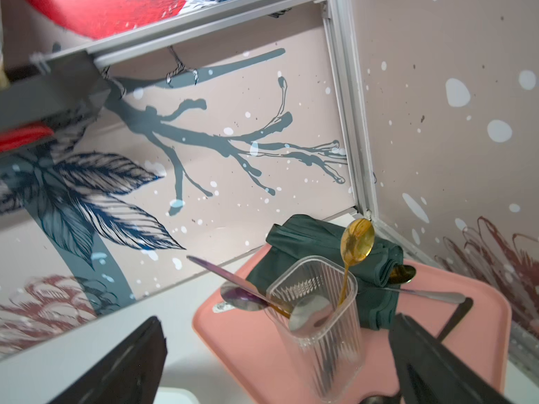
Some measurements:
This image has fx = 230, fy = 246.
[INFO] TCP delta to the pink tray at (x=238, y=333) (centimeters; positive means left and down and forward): (6.0, 25.3, 17.0)
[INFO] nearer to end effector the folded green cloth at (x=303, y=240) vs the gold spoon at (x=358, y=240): gold spoon
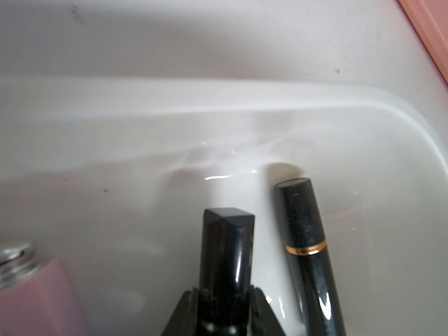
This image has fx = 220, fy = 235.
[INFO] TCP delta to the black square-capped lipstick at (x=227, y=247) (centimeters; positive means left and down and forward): (-0.1, -3.5, -0.8)
